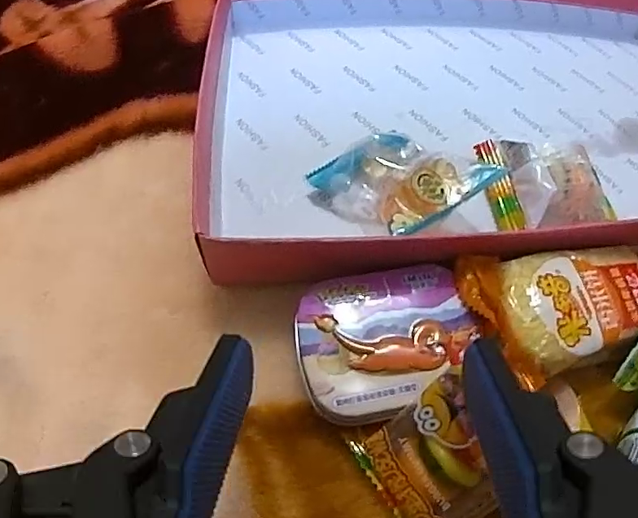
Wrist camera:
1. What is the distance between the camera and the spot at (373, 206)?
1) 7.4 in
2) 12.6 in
1) 7.4 in
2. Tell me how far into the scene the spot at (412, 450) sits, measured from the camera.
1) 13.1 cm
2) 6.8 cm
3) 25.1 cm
1) 13.1 cm
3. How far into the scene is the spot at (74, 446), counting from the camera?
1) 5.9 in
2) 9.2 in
1) 5.9 in
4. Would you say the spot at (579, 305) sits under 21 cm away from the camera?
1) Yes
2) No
1) Yes
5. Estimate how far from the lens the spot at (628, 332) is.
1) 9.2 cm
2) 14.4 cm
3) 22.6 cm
2) 14.4 cm
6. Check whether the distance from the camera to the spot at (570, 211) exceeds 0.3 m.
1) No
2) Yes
1) No
